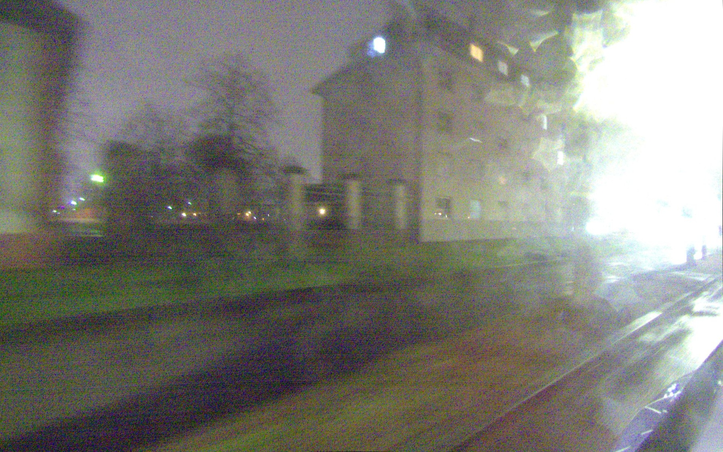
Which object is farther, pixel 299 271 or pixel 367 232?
pixel 367 232

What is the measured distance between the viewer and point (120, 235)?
1245cm

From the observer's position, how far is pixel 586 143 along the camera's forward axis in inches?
238

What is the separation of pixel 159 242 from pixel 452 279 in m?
10.2

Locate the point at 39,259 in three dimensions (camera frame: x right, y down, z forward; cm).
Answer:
(-938, 108, 1106)

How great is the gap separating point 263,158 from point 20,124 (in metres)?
25.7

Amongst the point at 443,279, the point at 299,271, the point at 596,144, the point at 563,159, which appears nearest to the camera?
the point at 596,144

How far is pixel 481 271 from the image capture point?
33.9 feet

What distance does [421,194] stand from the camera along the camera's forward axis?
22.7 metres

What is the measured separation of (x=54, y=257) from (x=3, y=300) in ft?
21.8

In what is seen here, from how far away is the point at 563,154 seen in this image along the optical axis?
36298 mm

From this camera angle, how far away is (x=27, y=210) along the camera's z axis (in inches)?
434

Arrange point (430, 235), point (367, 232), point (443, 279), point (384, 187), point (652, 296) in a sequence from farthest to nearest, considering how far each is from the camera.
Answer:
point (384, 187), point (430, 235), point (367, 232), point (443, 279), point (652, 296)

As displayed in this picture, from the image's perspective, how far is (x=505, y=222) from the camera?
2891cm

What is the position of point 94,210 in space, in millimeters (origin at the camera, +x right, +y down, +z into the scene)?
(-8490, -348, 12095)

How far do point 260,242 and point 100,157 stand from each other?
626cm

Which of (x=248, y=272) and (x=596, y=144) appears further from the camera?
(x=248, y=272)

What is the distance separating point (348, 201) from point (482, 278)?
35.6 feet

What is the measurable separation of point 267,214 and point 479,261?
895 cm

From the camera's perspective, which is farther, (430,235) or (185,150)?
(185,150)

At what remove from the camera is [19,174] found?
1090cm

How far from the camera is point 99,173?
1265cm

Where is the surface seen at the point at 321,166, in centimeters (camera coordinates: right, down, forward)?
(-286, -433, 3051)
